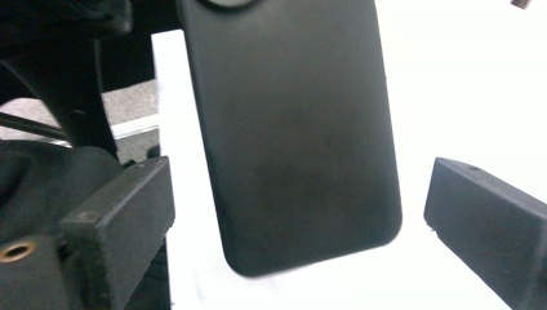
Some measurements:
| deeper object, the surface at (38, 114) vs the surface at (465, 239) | The surface at (38, 114) |
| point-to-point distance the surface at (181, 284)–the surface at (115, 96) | 154.7 cm |
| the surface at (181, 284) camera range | 20.1 cm |
